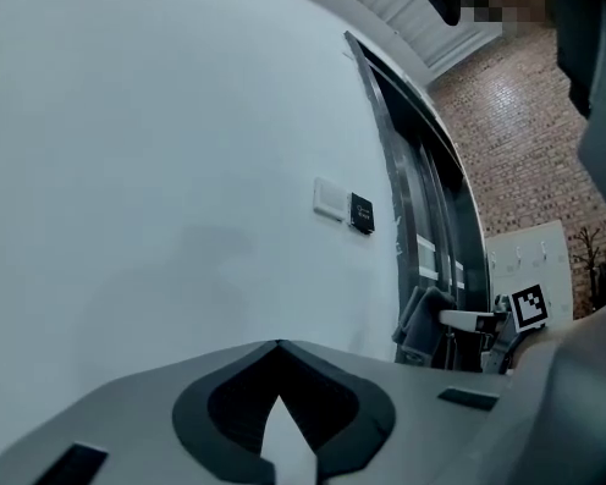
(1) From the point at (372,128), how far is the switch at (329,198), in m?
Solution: The direct distance between the point at (372,128) and the switch at (329,198) works out to 0.465 meters.
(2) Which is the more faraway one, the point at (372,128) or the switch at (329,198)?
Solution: Of the point at (372,128) and the switch at (329,198), the one with the larger depth is the point at (372,128).
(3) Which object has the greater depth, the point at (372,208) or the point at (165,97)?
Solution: Ranking the point at (372,208) and the point at (165,97) by depth, the farther comes out as the point at (372,208).
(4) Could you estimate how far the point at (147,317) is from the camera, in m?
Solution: Looking through the camera, the point at (147,317) is about 0.189 meters away.
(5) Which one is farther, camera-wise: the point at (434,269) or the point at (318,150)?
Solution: Of the point at (434,269) and the point at (318,150), the more remote from the camera is the point at (434,269).
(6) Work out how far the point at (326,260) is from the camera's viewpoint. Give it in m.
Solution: Along the camera's viewing axis, the point at (326,260) is 0.372 meters out.
